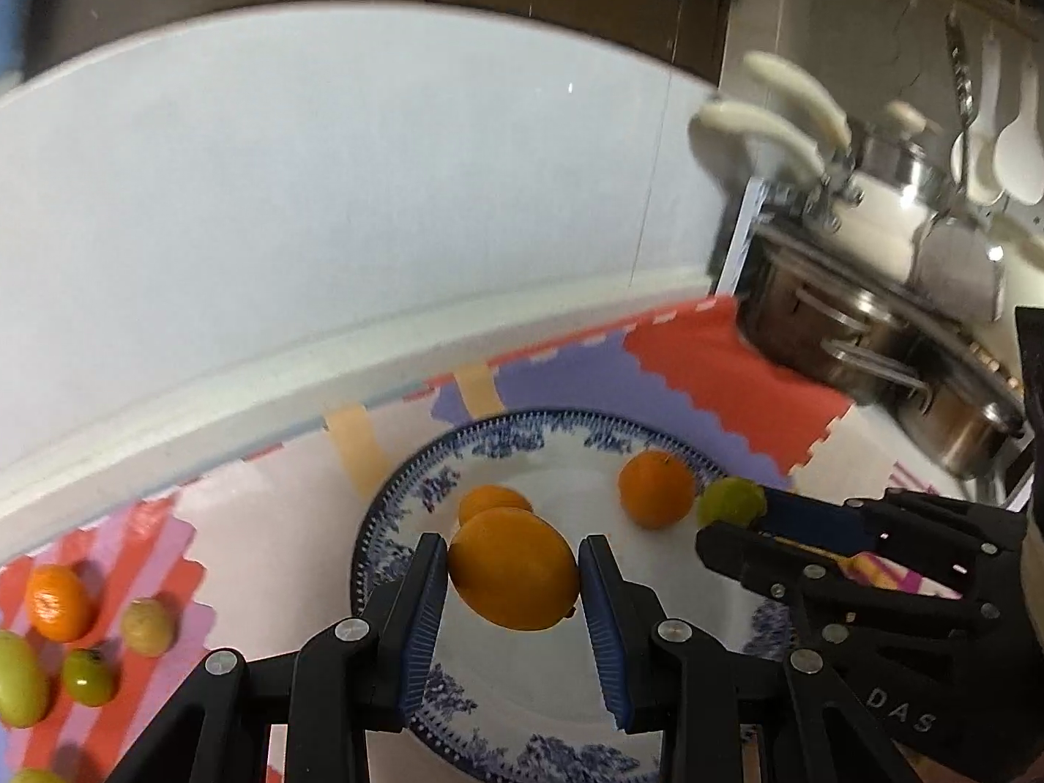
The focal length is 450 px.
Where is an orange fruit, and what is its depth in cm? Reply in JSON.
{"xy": [511, 564], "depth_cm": 11.0}
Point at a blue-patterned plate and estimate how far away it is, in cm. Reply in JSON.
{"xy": [511, 710], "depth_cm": 15.1}
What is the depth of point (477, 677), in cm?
16.2
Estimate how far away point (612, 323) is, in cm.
36.5
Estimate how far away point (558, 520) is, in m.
0.231
